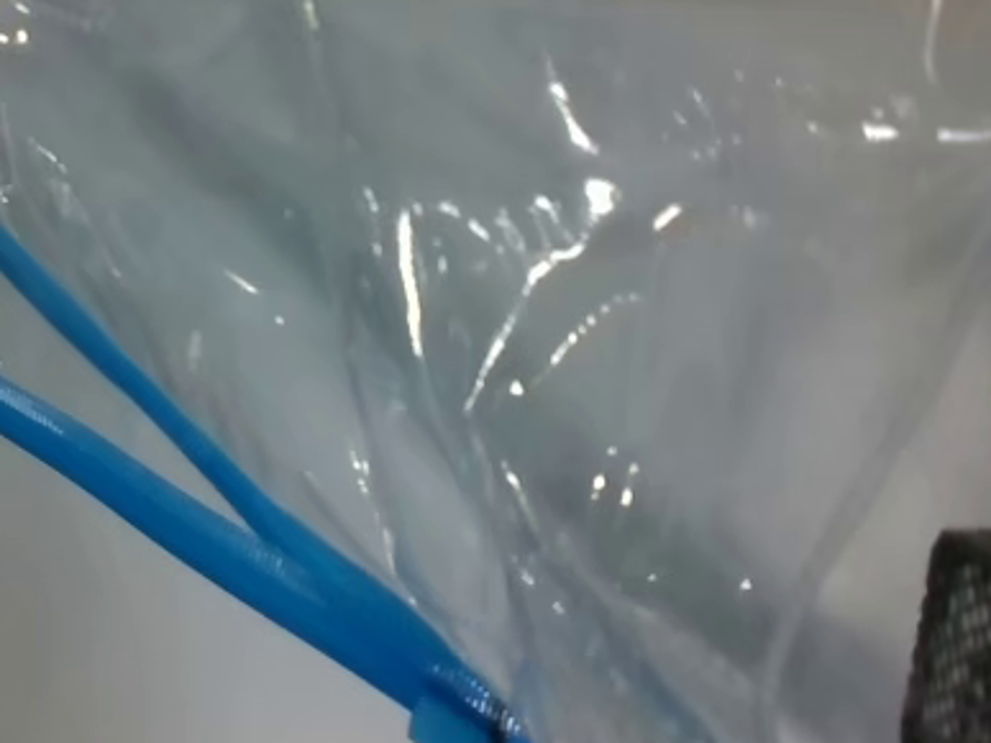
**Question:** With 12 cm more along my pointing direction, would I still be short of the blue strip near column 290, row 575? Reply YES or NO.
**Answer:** NO.

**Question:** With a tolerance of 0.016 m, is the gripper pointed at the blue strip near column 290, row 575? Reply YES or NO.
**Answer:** NO.

